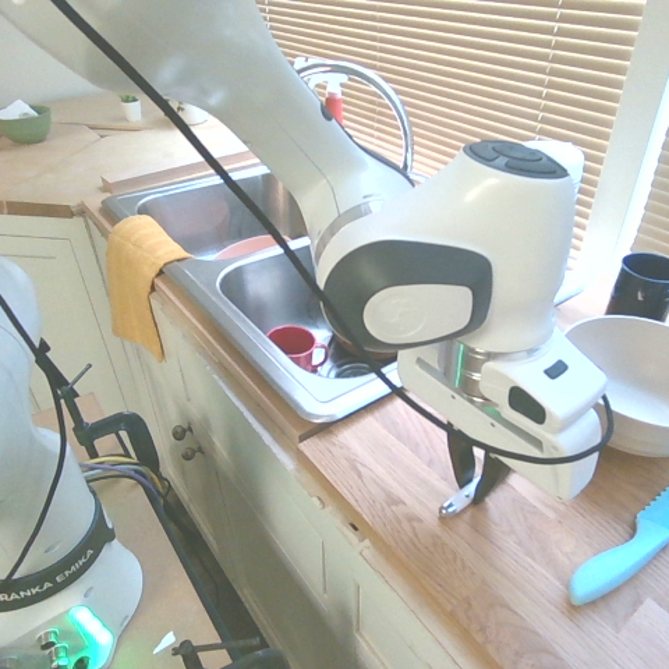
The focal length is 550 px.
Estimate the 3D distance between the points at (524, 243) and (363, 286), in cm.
10.5
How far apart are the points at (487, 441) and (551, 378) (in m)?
0.10
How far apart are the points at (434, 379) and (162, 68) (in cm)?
33.4
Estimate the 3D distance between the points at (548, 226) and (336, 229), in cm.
13.5
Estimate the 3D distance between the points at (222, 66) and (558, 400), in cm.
30.2
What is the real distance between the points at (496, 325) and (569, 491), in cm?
14.2
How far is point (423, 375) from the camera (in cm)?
51.4
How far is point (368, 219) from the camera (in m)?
0.35
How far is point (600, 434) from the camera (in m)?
0.41
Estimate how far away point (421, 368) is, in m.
0.51
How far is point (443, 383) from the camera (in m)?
0.49
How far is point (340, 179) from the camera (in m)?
0.42
